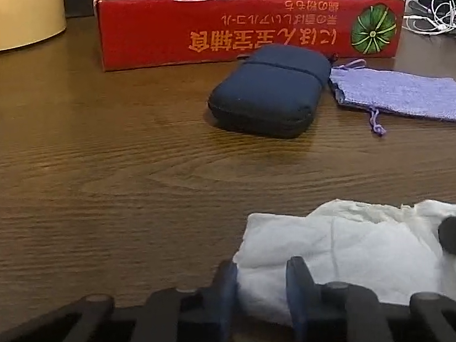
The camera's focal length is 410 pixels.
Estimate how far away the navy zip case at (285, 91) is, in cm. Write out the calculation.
Actual size ~ 7.0 cm
Edge pixels: (221, 81), (320, 97)
Apparent size = sqrt((320 - 221)**2 + (97 - 81)**2) = 100 px
Depth = focal length * actual size / apparent size = 410 * 7.0 / 100 = 28.7 cm
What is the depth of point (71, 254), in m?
0.175
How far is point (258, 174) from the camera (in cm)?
23.6
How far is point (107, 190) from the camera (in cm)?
21.7
